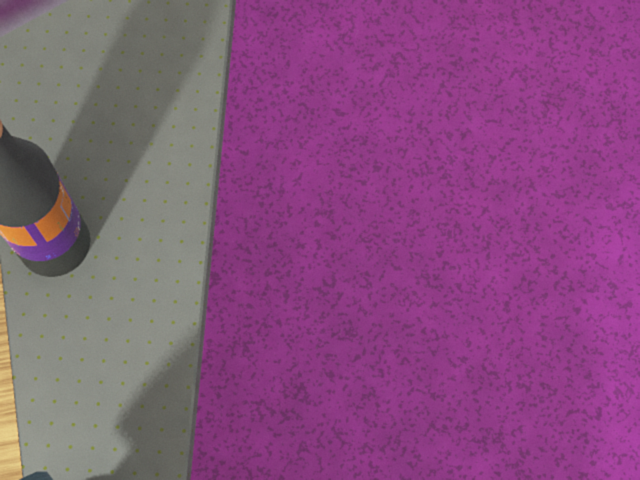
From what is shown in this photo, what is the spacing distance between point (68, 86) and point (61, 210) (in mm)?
185

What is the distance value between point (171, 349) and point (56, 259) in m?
0.115

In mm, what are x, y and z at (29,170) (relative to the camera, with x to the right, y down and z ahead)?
(-200, -48, 781)

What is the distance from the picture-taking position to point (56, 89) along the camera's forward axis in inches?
38.74

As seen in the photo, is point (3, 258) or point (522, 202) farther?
point (522, 202)

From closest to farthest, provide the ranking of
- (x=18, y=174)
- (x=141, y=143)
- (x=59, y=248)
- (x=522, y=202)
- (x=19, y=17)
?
(x=19, y=17) < (x=18, y=174) < (x=59, y=248) < (x=141, y=143) < (x=522, y=202)

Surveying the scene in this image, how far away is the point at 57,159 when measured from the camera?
961 mm

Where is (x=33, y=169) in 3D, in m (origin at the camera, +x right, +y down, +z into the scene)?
(-0.199, -0.049, 0.785)

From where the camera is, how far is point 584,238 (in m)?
1.788

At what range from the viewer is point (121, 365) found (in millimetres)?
900

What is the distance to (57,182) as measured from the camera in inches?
32.34

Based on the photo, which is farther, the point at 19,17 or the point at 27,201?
the point at 27,201

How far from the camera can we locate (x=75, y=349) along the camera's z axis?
2.967 ft

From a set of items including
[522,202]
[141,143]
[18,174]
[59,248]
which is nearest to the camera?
[18,174]

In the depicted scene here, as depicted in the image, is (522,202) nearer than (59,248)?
No

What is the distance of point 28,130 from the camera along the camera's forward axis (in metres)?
0.971

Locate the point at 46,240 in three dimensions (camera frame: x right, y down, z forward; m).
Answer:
(-0.206, 0.000, 0.853)

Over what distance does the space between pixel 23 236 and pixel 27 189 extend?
0.062 meters

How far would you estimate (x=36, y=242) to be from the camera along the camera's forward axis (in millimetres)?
850

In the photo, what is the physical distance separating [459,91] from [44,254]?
1.127 meters

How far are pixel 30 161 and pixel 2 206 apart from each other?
38mm

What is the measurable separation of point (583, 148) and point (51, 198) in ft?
3.962

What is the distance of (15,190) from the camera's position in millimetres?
779
